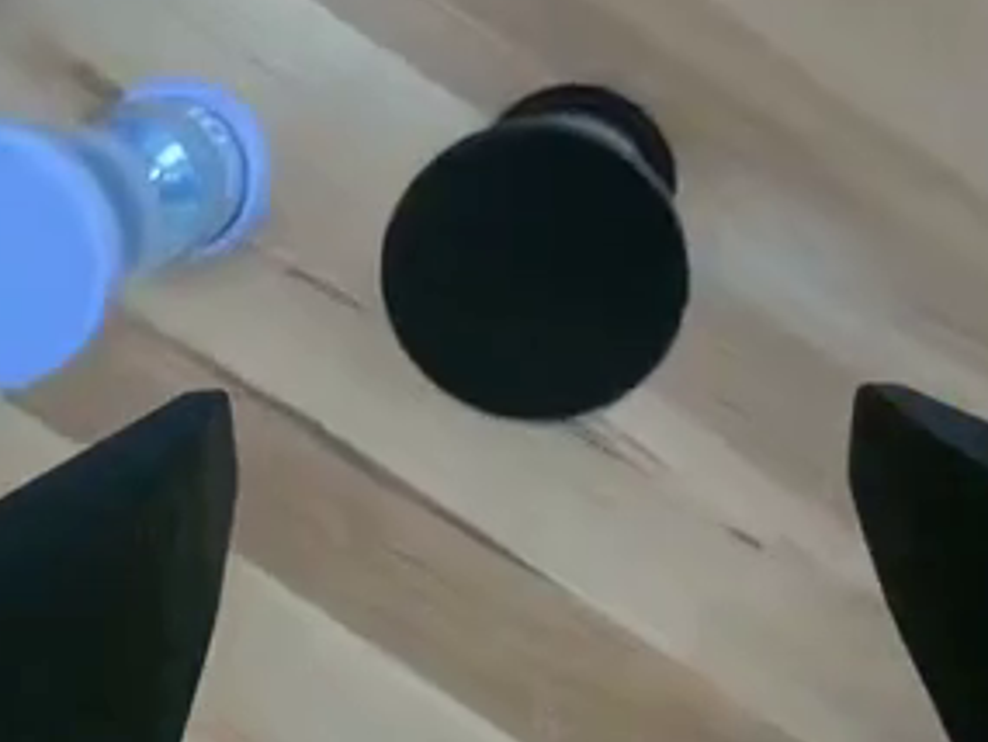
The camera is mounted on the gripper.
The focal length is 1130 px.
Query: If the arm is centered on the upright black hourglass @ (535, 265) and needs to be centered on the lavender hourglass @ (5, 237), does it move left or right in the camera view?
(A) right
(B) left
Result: (B) left
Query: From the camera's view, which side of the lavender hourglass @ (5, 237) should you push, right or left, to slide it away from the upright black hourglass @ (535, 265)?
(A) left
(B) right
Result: (B) right
